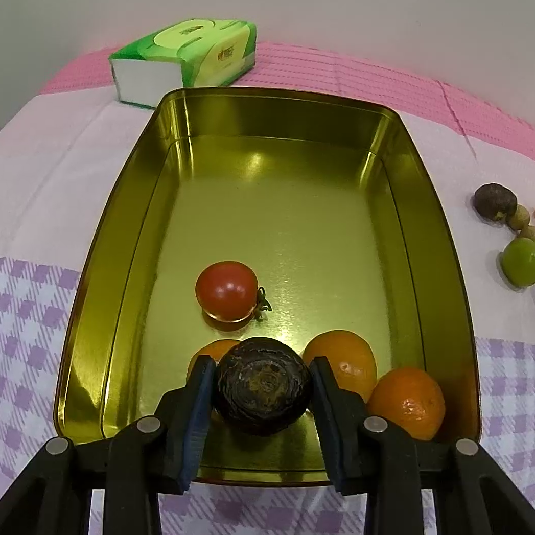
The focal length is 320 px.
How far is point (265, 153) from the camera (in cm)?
22.9
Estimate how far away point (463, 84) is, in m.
0.331
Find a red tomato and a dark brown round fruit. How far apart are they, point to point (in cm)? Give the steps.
Red tomato: pixel (227, 290), depth: about 14.9 cm
Dark brown round fruit: pixel (262, 392), depth: about 10.3 cm
Offset across the image: about 3.8 cm
Depth offset = 14.9 - 10.3 = 4.6 cm
Total distance = sqrt(offset across the image^2 + depth offset^2) = sqrt(3.8^2 + 4.6^2) = 6.0 cm
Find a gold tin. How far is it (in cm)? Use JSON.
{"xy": [112, 254], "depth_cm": 14.8}
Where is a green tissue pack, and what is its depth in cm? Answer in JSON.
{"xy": [188, 60], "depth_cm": 20.9}
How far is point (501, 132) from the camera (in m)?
0.300
